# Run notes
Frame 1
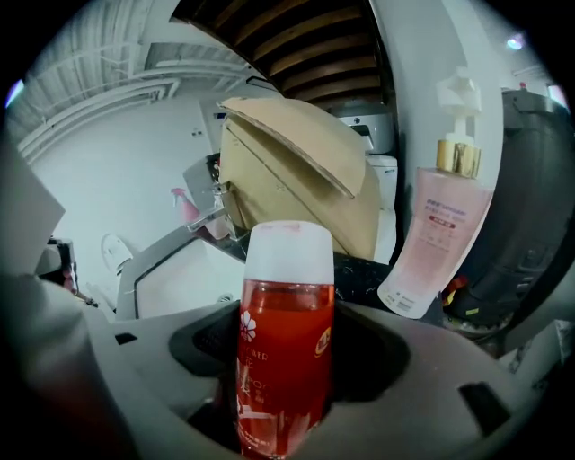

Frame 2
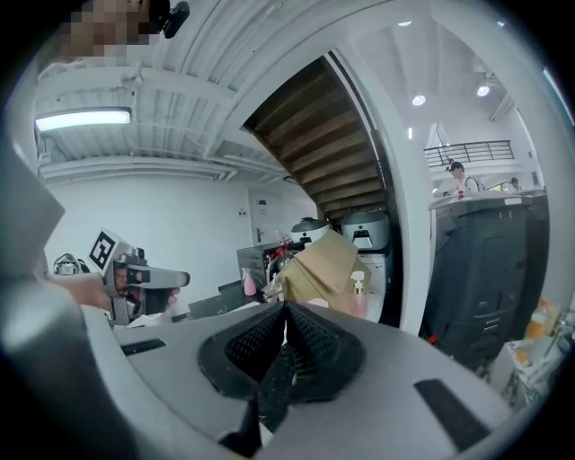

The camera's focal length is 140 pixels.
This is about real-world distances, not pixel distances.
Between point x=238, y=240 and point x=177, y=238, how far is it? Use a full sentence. The vector from point x=177, y=238 to point x=238, y=240 has a length of 45.9 inches.
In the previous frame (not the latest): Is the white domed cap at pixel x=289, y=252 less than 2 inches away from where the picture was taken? no
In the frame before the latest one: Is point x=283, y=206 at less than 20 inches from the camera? yes
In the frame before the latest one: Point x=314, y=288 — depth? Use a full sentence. Relative to the camera, point x=314, y=288 sits at a depth of 2.8 inches.
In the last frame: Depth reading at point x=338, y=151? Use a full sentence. The depth of point x=338, y=151 is 62.2 inches.
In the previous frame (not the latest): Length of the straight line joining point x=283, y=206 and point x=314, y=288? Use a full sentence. Between point x=283, y=206 and point x=314, y=288, the distance is 9.0 inches.
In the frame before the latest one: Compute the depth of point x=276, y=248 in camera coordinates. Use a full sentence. Measured from the camera, point x=276, y=248 is 3.0 inches away.
